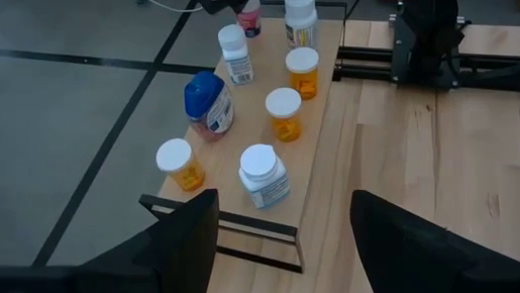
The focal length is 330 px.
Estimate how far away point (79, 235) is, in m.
1.55
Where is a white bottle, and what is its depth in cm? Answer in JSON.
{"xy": [262, 172], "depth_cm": 34.3}
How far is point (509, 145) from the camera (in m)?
0.56
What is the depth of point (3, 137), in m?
1.99
